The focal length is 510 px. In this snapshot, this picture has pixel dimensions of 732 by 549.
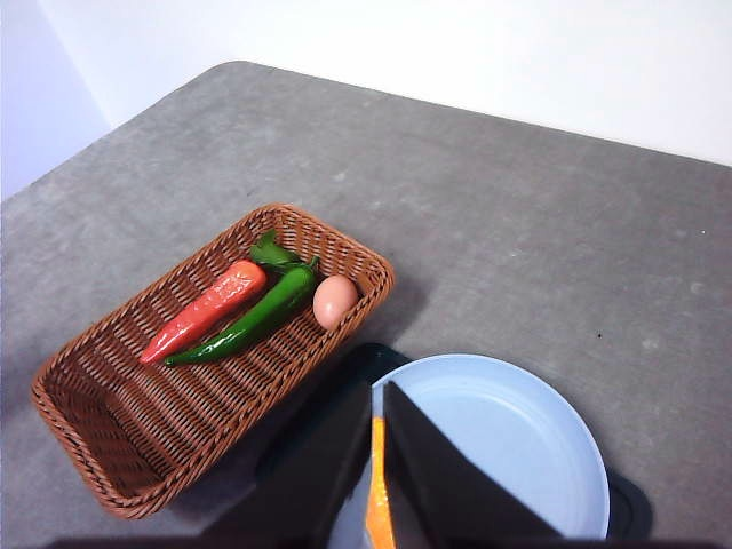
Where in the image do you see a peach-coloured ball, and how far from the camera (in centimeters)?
(335, 302), 46.6 centimeters

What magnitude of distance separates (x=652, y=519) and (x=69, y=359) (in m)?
0.480

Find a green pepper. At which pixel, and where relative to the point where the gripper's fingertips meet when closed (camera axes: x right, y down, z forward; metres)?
[254, 321], offset (-0.113, 0.016, 0.354)

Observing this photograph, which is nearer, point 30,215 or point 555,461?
point 555,461

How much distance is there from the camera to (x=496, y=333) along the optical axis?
1.593 feet

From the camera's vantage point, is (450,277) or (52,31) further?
(52,31)

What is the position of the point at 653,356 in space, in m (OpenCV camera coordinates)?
(0.240, 0.072, 0.446)

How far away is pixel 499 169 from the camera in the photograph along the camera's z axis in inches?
25.69

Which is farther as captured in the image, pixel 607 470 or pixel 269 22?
pixel 269 22

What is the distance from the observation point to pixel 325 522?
0.223 feet

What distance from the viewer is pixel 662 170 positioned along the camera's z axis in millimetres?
605

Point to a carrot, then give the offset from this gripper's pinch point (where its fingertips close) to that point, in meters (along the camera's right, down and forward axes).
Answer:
(206, 309), offset (-0.162, 0.005, 0.370)

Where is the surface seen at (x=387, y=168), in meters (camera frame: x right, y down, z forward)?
(0.016, -0.140, 0.689)

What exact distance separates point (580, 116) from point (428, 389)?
1.419ft

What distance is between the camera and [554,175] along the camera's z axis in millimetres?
628

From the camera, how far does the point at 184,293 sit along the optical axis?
1.679 ft

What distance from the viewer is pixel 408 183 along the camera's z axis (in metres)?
0.661

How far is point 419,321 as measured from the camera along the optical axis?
508mm

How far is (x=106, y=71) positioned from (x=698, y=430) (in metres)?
1.420

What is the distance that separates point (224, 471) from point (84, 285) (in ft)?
1.060
